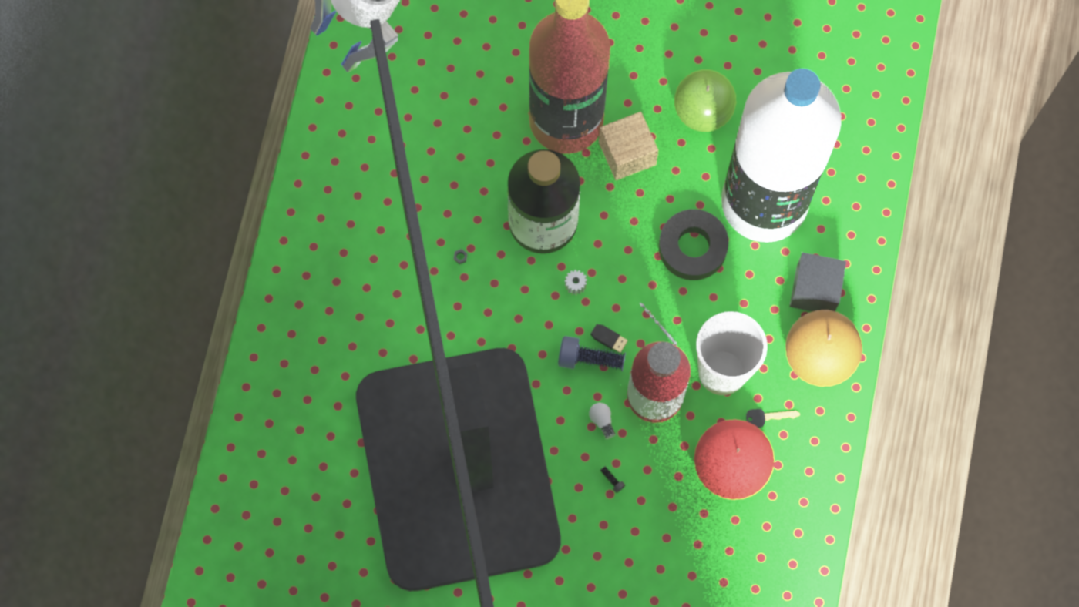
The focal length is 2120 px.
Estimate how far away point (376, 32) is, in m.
1.697
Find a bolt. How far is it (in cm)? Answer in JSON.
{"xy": [586, 355], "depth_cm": 207.2}
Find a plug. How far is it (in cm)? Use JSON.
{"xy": [608, 337], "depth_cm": 208.9}
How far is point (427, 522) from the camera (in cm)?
203.6
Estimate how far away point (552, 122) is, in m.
2.077
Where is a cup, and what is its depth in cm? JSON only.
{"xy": [729, 351], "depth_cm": 208.7}
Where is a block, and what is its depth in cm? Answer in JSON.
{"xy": [628, 145], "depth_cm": 210.7}
